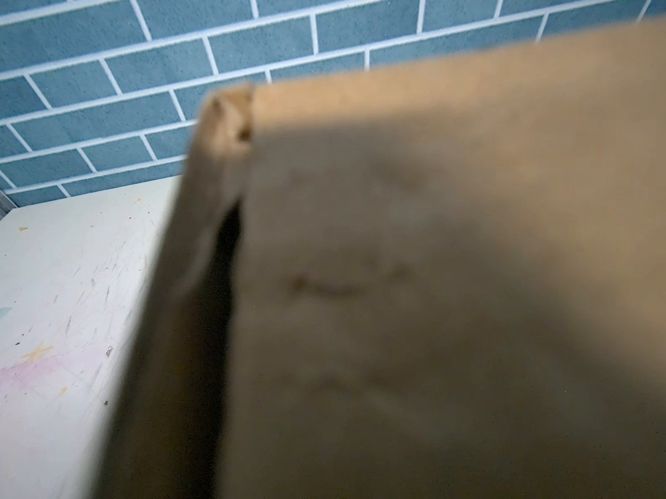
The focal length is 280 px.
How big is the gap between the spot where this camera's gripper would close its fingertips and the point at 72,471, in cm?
16.9

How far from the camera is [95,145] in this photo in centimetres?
38.1

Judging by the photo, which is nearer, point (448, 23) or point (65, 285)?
point (65, 285)

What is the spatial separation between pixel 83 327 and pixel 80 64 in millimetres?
298

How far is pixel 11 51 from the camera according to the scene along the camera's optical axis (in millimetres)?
306

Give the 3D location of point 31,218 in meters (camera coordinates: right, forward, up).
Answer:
(-0.406, 0.350, 0.040)

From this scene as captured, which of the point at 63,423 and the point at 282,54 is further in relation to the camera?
the point at 282,54

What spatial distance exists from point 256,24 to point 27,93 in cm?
29.0

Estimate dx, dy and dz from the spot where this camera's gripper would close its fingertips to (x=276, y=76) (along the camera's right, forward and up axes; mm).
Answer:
(-67, 281, 263)

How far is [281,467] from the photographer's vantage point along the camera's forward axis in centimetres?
9.7

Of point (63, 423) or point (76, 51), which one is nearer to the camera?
point (63, 423)

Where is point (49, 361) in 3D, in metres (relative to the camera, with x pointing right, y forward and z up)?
(-0.223, 0.197, -0.082)

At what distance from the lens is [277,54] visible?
35.6cm

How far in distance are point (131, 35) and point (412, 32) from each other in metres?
0.326

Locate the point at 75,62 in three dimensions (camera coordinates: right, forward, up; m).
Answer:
(-0.302, 0.323, 0.204)

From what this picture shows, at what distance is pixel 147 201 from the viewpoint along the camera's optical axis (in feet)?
1.135

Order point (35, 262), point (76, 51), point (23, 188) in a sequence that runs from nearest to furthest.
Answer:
point (35, 262), point (76, 51), point (23, 188)

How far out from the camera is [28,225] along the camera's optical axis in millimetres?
340

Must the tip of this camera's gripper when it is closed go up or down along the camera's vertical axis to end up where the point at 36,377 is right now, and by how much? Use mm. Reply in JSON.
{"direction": "down", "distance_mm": 32}

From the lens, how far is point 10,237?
0.324 m

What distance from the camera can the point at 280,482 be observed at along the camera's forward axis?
3.40 inches

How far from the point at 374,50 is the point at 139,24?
27.1cm

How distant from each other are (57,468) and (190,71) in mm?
385

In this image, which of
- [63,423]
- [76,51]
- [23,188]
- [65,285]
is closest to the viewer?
[63,423]

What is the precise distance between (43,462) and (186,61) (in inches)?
15.16

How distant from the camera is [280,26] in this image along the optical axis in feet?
1.120

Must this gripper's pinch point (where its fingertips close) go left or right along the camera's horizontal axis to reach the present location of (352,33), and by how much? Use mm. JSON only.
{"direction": "right", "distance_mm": 29}
